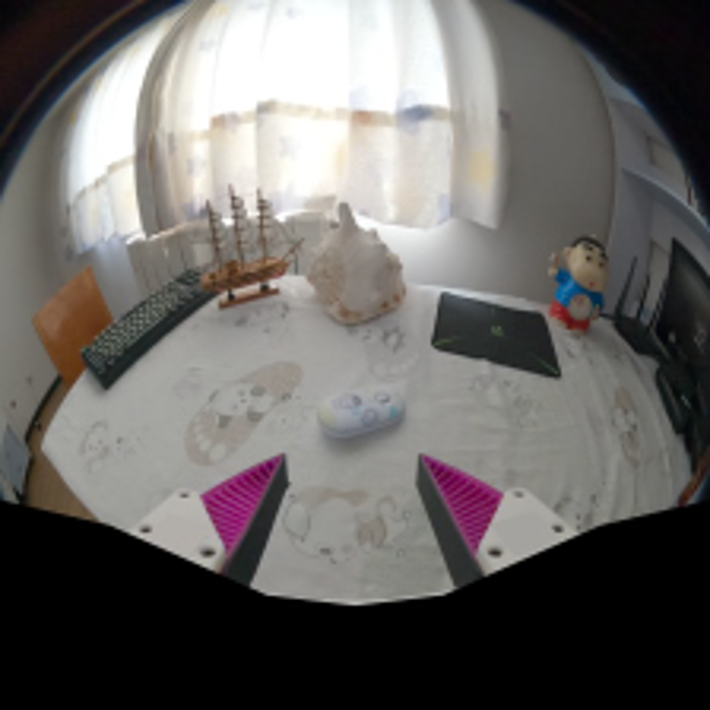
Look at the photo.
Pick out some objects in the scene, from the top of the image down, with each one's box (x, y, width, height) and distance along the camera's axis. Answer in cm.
1. wooden model ship: [200, 187, 101, 120]; 50.1 cm
2. large seashell: [307, 203, 99, 120]; 44.6 cm
3. black keyboard: [82, 269, 134, 121]; 40.8 cm

